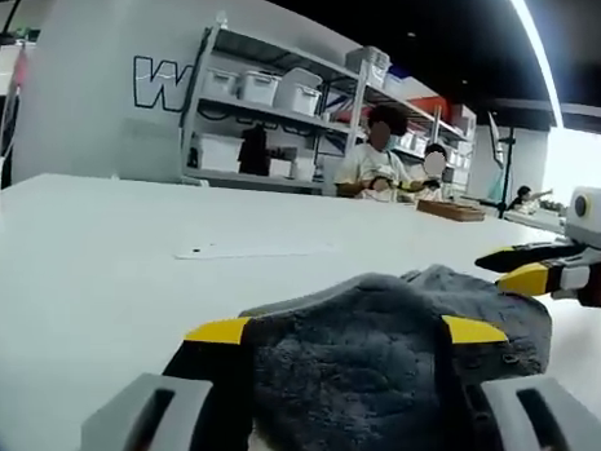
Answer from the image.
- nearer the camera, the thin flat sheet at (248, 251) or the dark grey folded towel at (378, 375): The dark grey folded towel
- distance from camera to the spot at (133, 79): 1.8 m
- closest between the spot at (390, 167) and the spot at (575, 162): The spot at (390, 167)
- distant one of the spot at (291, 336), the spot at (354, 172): The spot at (354, 172)
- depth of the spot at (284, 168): 2.6 m
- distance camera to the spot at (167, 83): 2.0 m
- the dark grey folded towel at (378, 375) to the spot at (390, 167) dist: 1.7 m
